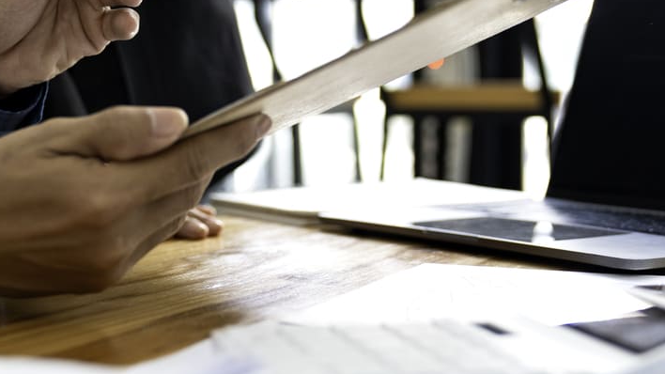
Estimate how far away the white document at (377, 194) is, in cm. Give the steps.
Edges: (222, 212), (524, 193)
Physical size ~ 28.3 cm
Size in the image = sqrt((524 - 222)**2 + (212 - 193)**2) = 303 px
Focal length ~ 1160 px
Distance from the camera = focal length * physical size / size in the image = 1160 * 28.3 / 303 = 108.3 cm
